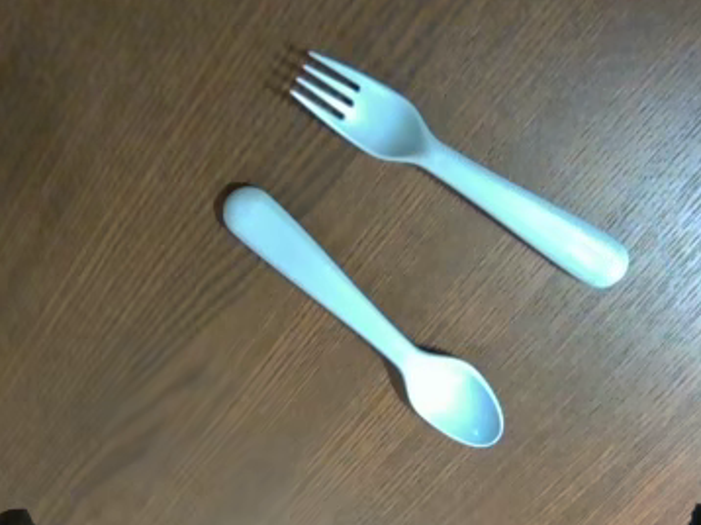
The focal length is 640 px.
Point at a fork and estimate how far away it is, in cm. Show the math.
Pixel: (349, 100)
Opposite edges: (299, 73), (625, 268)
Apparent span = sqrt((625 - 299)^2 + (268 - 73)^2) = 380 px
Real span: about 15.9 cm
Depth = focal length * real span / apparent span = 640 * 15.9 / 380 = 26.8 cm
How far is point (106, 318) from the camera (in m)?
0.28
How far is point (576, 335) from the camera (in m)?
0.29
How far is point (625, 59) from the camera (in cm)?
25.1
